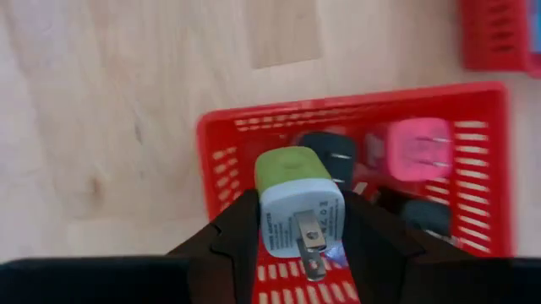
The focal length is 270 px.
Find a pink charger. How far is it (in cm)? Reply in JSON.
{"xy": [408, 151], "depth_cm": 14.6}
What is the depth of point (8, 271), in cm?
3.5
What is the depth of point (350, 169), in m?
0.145
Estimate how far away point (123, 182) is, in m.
0.176
